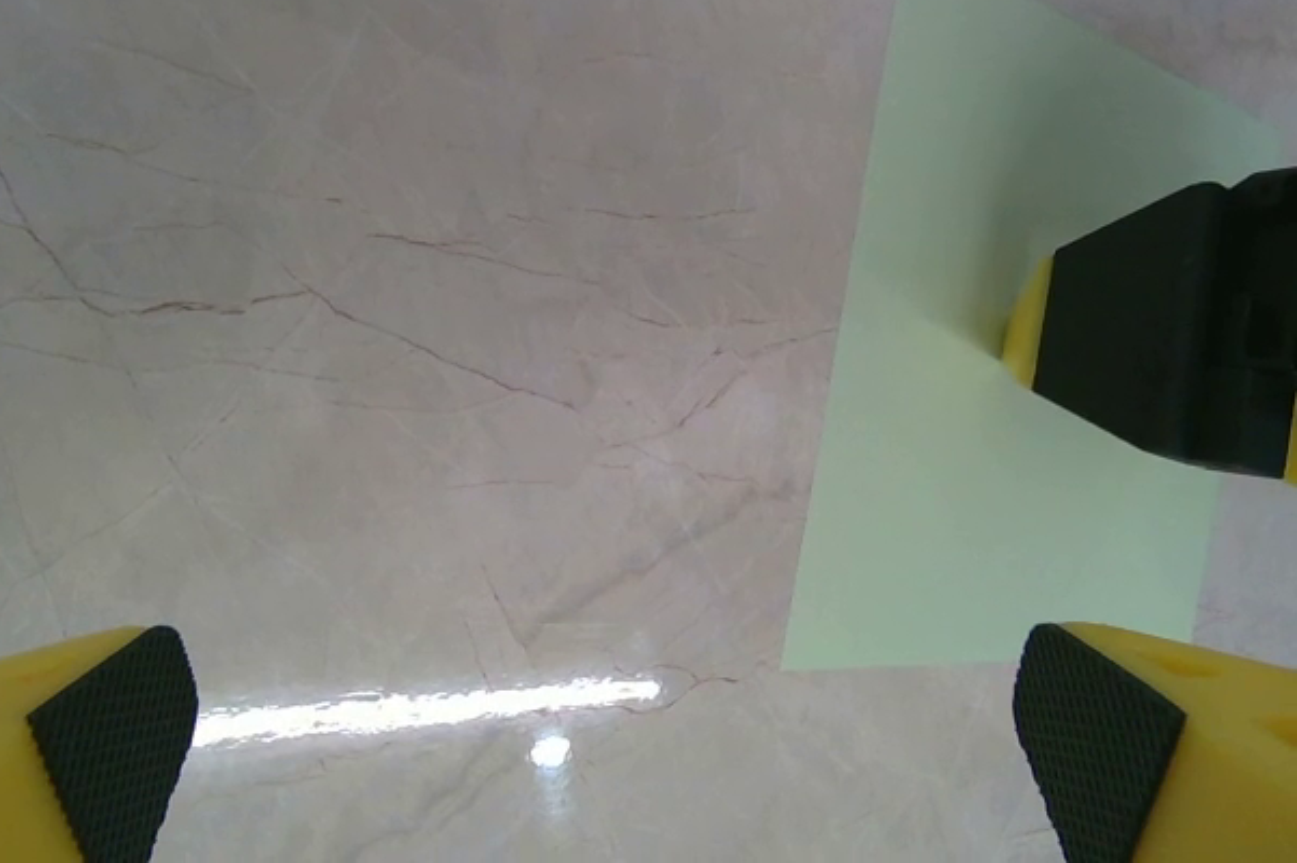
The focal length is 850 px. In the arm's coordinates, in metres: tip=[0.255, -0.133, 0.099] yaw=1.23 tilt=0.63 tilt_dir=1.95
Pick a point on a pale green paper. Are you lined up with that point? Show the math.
Pale green paper: at (978, 516)
Spot straight below the gripper: (394, 508)
Gap right in the image ≈ 0.170 m
Gap up in the image ≈ -0.024 m
Image right, in the arm's axes = (cos(yaw), sin(yaw)) = (cos(1.23), sin(1.23)) = (0.334, 0.942)
Image up, in the arm's axes = (-sin(yaw), cos(yaw)) = (-0.942, 0.334)
Move = gap right × image right + gap up × image up = 0.170 × (0.334, 0.942) + (-0.024) × (-0.942, 0.334) = (0.079, 0.152) m
Goal = tip + move = (0.255, -0.133) + (0.079, 0.152) = (0.334, 0.019) m
Distance to move = √(0.079² + 0.152²) = 0.171 m
Lined up (within 0.02 m)? 0.171 ≥ 0.02, so no
